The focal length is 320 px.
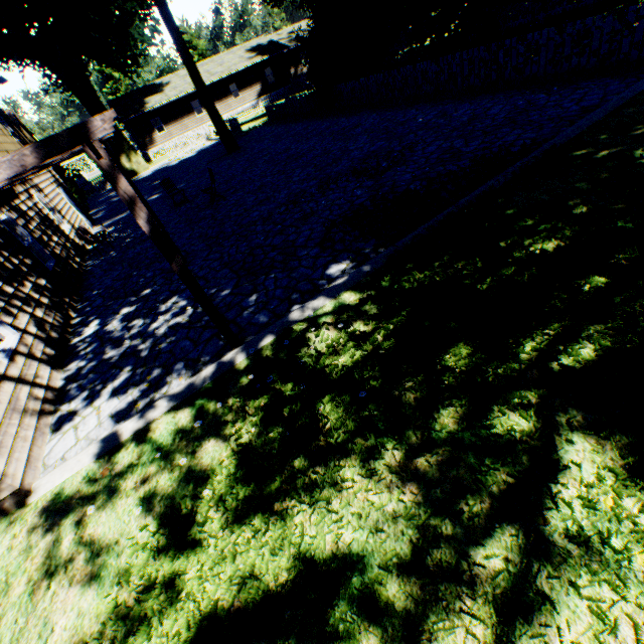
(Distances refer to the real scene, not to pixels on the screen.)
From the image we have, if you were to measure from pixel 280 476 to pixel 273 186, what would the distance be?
34.5ft

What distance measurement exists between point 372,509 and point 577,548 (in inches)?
55.0

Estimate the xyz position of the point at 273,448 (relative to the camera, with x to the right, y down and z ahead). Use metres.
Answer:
(-0.53, 1.36, 3.47)

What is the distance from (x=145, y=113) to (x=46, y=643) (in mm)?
45063

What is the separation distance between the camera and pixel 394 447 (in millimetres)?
3014

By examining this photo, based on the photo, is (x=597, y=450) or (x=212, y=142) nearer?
(x=597, y=450)

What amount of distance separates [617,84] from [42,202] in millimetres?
18918

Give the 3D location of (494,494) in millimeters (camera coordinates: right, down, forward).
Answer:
(1315, 1315, 2453)

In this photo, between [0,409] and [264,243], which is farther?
[264,243]

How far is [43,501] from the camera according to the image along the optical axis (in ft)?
13.3

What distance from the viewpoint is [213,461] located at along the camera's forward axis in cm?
363

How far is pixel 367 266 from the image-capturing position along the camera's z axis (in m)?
5.42

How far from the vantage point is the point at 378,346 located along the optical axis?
4.00m

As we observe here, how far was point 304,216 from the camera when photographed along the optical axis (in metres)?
8.26

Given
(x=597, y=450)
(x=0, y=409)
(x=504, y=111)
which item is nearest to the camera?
(x=597, y=450)

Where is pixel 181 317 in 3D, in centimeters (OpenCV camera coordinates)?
(-281, -9, 645)

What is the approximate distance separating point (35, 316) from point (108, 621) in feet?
21.1

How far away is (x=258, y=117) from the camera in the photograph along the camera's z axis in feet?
111

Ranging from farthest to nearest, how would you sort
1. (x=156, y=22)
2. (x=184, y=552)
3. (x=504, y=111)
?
(x=156, y=22) → (x=504, y=111) → (x=184, y=552)

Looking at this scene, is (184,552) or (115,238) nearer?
(184,552)

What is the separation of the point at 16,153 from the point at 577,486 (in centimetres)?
554

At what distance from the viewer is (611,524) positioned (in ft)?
7.12

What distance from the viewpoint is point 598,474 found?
238cm
